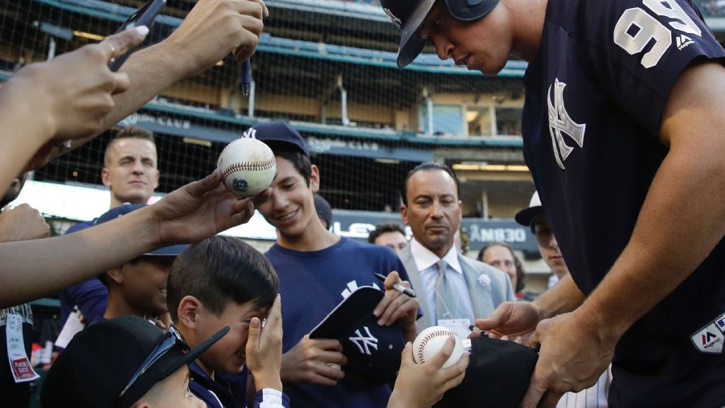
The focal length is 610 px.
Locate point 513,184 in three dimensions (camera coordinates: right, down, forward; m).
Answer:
(7.30, -0.93, 28.87)

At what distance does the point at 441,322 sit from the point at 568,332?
2.50m

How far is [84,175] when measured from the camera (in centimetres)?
2153

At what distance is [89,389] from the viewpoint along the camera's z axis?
1.54 meters

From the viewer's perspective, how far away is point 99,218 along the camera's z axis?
3113 mm

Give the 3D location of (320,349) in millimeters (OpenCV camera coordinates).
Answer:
(-149, 527, 2231)

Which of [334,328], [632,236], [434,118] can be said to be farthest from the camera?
[434,118]

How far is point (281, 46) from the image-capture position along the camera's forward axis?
25.2 metres

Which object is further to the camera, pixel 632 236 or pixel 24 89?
pixel 632 236

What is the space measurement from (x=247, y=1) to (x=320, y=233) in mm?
1493

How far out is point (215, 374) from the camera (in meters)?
2.19

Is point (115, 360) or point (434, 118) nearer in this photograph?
point (115, 360)

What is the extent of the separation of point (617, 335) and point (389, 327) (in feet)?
3.96

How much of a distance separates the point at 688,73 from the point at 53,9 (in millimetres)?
24120

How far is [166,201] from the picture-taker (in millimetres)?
1860

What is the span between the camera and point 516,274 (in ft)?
22.8

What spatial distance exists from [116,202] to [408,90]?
25.5 m

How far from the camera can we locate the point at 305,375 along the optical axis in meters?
2.21

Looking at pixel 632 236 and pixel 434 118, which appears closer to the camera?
pixel 632 236

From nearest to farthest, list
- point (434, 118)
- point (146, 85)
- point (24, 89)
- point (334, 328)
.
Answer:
point (24, 89), point (146, 85), point (334, 328), point (434, 118)

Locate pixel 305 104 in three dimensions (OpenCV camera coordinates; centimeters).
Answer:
(-262, -463, 2844)

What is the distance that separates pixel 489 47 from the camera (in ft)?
5.46

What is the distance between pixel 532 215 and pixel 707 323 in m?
2.70
